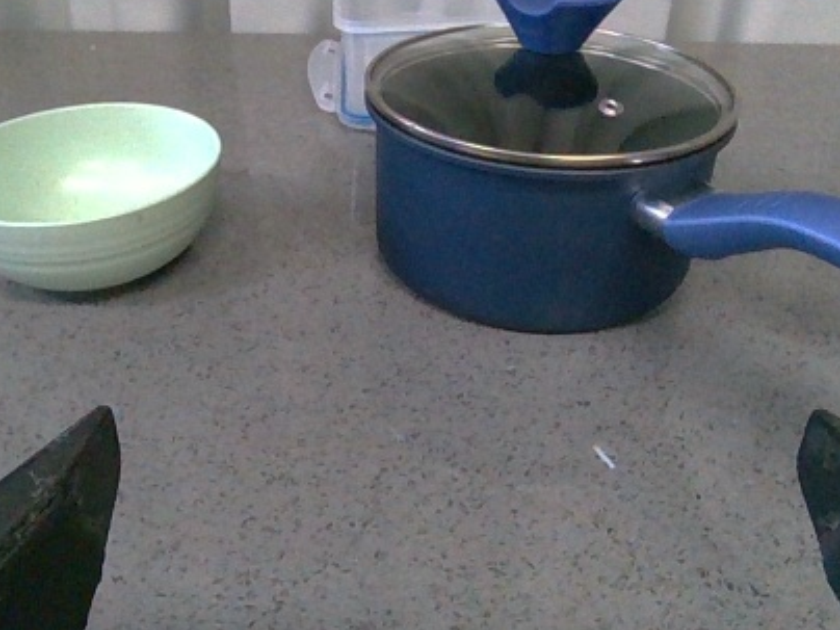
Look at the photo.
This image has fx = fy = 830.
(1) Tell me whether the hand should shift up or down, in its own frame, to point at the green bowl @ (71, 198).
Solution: You'd move down.
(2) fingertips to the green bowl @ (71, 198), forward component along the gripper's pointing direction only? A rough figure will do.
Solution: Still 32 centimeters.
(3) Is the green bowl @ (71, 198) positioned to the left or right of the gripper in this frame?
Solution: Left, that's it.
